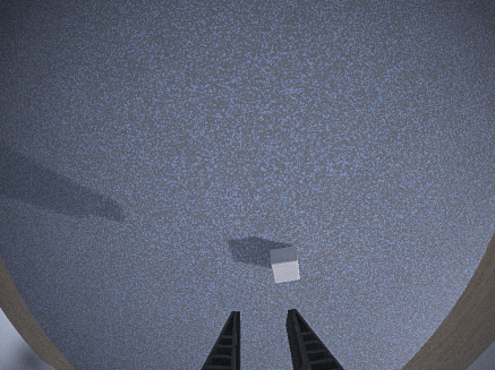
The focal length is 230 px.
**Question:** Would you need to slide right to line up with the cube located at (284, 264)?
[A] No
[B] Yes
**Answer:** B

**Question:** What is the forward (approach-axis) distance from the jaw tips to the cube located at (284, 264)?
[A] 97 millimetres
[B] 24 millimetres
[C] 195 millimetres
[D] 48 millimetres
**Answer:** D

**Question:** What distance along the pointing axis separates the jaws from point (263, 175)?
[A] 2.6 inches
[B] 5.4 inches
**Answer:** A

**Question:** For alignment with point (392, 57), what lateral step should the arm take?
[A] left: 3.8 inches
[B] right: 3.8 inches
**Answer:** B

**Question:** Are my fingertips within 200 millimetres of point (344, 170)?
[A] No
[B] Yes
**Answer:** B

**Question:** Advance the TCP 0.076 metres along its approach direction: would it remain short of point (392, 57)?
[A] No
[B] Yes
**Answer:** A

